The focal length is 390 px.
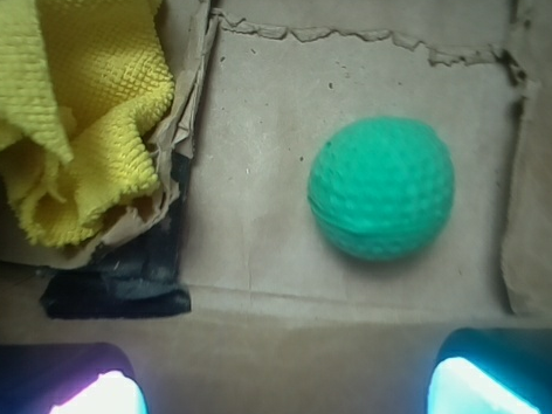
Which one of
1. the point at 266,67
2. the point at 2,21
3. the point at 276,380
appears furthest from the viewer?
the point at 266,67

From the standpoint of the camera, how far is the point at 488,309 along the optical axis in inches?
4.62

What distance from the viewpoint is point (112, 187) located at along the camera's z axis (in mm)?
93

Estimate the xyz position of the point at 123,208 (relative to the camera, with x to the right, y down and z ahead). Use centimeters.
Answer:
(-4.0, 0.0, 10.1)

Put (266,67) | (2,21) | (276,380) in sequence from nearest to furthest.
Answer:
(2,21) < (276,380) < (266,67)

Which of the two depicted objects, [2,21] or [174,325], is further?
[174,325]

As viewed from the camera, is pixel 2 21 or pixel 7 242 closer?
pixel 2 21

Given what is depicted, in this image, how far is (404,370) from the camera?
10.9 cm

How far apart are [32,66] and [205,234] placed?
0.224 feet

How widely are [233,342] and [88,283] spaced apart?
5.0 cm

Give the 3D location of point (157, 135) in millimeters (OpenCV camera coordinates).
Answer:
(-35, -22, 115)

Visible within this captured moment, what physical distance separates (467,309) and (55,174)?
0.417 ft

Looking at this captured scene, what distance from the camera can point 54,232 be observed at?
0.358ft

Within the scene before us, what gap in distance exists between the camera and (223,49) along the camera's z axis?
13.3cm

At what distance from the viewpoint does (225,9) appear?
134 millimetres

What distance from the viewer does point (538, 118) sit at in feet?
0.389

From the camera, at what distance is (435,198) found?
0.093m

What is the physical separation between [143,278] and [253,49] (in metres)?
0.084

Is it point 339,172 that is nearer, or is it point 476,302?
point 339,172

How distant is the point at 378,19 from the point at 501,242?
83 mm

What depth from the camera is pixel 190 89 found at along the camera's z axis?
123 mm

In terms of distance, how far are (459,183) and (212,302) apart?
88mm

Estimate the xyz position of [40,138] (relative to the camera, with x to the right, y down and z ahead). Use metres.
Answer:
(-0.046, -0.014, 0.073)
